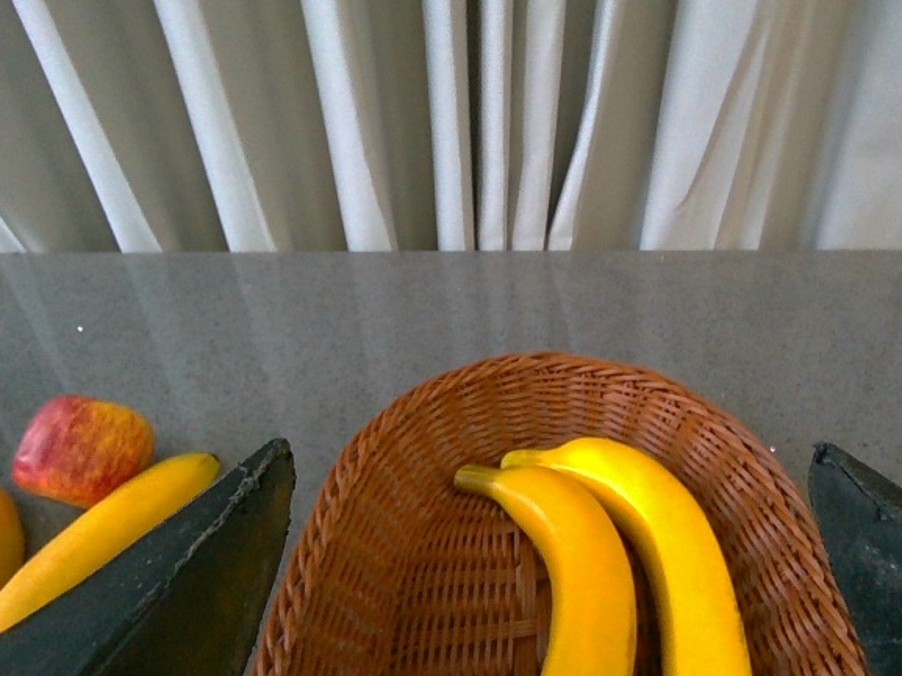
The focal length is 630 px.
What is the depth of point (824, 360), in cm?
50.0
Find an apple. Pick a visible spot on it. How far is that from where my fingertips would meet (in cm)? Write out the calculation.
Where the fingertips would meet: pixel (549, 460), depth ≈ 10.0 cm
Apple: pixel (85, 445), depth ≈ 35.6 cm
Forward = object depth - fingertip depth = 35.6 - 10.0 = 25.6 cm
Right of the fingertips ≈ -24.7 cm
Down from the fingertips ≈ 5.0 cm
Straight-line distance = sqrt(forward^2 + right^2 + down^2) = sqrt(25.6^2 + (-24.7)^2 + 5.0^2) = 35.9 cm
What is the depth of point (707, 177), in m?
0.600
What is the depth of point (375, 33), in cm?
55.5
